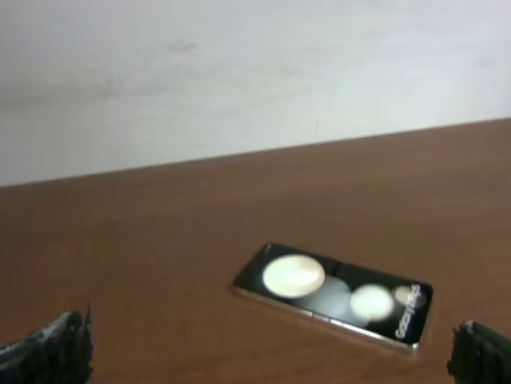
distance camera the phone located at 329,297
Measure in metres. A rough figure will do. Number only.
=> 0.33
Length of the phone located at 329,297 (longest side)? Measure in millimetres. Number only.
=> 169
